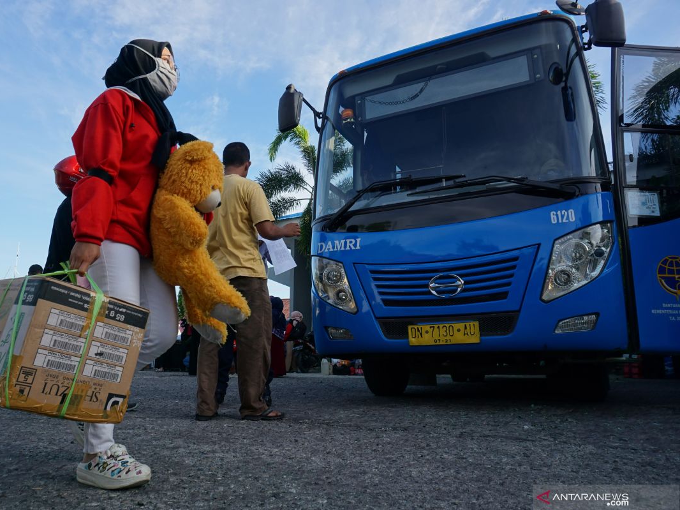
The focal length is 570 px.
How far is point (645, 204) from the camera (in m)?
4.113
